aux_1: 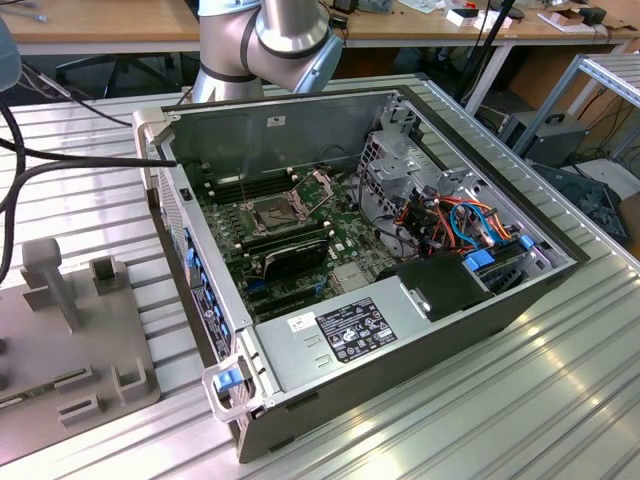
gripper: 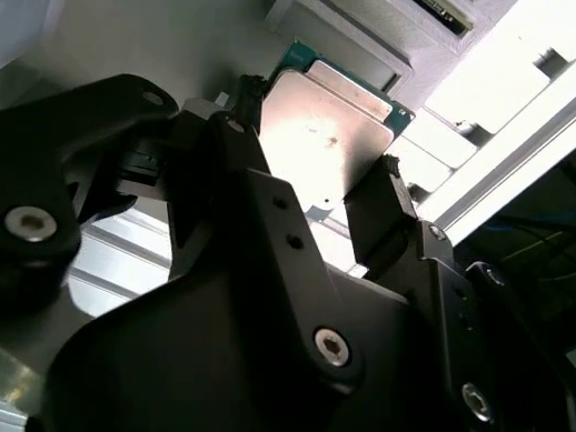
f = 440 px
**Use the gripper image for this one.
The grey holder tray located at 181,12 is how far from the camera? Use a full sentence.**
The depth at the grey holder tray located at 181,12 is 6.5 inches.

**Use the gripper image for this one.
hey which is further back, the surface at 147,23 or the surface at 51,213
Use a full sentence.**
Of the surface at 147,23 and the surface at 51,213, the one sitting further away is the surface at 147,23.

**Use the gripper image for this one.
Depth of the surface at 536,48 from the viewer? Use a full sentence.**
The distance between the camera and the surface at 536,48 comes out to 7.1 inches.

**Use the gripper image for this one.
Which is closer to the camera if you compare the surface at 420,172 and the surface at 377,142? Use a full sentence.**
Looking at the surface at 420,172 and the surface at 377,142, the camera sits closer to the surface at 377,142.

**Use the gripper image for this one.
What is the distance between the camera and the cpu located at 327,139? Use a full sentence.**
Looking through the camera, the cpu located at 327,139 is about 5.8 inches away.

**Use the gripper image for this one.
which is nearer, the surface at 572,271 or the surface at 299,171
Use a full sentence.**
Of the surface at 572,271 and the surface at 299,171, the shallower in depth is the surface at 299,171.

